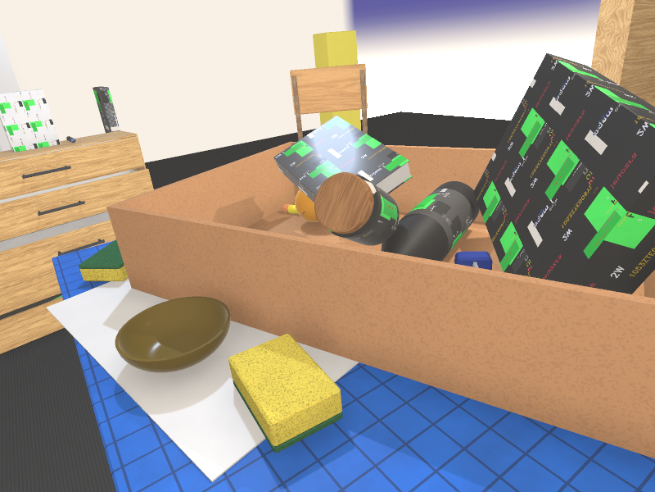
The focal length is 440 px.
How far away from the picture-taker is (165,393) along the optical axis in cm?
40.9

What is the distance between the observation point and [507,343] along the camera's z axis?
0.332m

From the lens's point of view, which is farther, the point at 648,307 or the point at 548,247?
the point at 548,247

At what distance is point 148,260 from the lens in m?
0.557

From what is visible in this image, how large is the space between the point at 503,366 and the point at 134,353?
35.1 cm

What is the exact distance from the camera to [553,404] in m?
0.331

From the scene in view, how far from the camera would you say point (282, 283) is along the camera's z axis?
17.29 inches

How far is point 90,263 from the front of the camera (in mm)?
632

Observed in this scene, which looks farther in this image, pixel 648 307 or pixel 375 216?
pixel 375 216

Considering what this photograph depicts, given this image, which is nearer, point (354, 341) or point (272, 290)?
point (354, 341)

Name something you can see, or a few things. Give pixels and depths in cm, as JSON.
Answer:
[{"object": "bottle", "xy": [435, 223], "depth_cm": 54.3}, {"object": "book", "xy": [341, 156], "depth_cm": 62.2}, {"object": "bowl", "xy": [173, 334], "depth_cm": 48.8}, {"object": "box", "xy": [574, 182], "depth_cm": 39.7}]

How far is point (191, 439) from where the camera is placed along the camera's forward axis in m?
0.356

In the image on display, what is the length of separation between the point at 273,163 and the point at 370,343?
49.5 centimetres

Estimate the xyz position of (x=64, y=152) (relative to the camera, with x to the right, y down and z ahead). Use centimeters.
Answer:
(-101.6, -35.9, 168.7)

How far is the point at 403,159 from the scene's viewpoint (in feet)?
1.893

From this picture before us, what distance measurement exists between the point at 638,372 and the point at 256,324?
0.348 m

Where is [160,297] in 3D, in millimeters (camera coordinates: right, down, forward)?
(-220, 68, 577)

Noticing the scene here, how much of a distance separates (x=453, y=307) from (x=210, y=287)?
288 mm
